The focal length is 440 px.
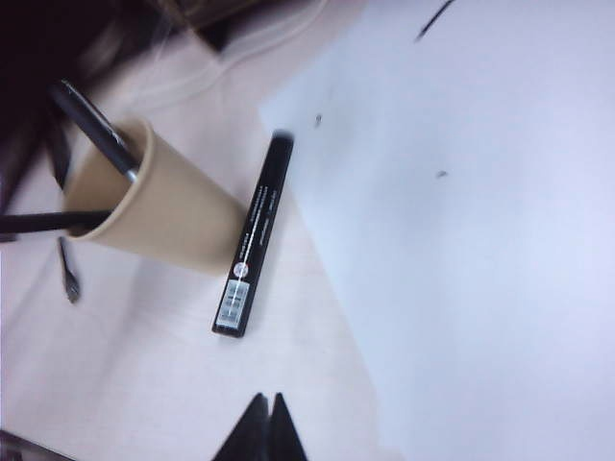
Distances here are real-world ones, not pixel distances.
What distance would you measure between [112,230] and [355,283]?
124 mm

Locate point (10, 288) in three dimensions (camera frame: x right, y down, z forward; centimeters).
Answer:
(-32.2, 6.3, 46.6)

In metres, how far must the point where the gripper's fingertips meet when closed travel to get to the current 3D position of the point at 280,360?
0.141

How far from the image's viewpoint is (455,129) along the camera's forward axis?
0.757 ft

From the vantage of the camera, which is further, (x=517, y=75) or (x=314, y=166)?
(x=314, y=166)

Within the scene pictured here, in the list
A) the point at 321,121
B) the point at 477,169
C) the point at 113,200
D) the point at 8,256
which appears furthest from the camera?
the point at 8,256

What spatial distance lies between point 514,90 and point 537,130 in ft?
0.093

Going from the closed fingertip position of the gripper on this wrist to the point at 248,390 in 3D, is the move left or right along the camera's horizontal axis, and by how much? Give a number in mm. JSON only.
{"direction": "left", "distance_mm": 26}

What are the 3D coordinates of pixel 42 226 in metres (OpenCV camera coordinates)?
(-0.130, -0.001, 0.211)

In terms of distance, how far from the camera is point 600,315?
161mm

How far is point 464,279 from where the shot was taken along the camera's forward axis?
0.640 ft

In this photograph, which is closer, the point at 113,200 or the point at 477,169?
the point at 477,169

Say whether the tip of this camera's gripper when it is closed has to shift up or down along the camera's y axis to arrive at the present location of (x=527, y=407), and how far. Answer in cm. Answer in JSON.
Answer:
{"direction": "down", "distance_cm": 2.9}

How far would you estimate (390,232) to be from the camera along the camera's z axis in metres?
0.227

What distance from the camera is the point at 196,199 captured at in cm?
24.5

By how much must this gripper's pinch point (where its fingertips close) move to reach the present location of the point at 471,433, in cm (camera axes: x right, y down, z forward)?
(7.0, 4.2, 7.4)

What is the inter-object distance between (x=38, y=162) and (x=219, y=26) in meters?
0.340

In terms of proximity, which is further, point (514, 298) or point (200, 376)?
point (200, 376)

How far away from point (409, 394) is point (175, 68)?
410 mm

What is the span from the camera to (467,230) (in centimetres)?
20.3

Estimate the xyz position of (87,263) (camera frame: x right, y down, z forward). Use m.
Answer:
(-0.202, 0.031, 0.393)

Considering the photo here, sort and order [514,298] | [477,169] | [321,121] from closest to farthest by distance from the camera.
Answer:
1. [514,298]
2. [477,169]
3. [321,121]

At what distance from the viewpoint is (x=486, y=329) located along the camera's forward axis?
18.1 centimetres

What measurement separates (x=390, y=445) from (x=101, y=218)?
18.0cm

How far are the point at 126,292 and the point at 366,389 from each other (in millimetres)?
221

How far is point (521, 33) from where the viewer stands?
233mm

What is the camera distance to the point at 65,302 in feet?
1.268
